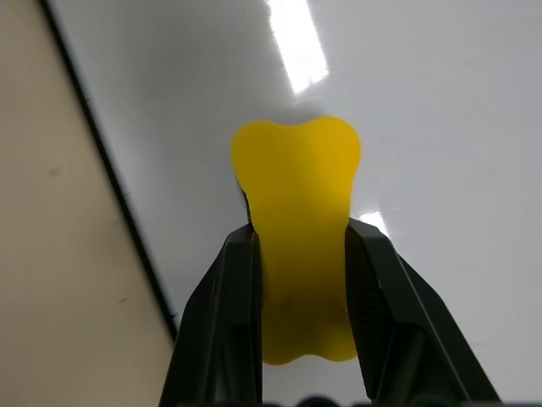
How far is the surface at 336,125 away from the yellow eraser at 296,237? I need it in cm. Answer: 3.1 cm
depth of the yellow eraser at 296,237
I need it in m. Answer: 0.086 m
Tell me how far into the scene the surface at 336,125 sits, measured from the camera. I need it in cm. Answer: 8.7 cm
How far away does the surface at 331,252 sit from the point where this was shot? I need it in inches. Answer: 3.4 in
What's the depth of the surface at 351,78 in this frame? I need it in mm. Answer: 119 mm
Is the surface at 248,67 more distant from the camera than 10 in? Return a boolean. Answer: false
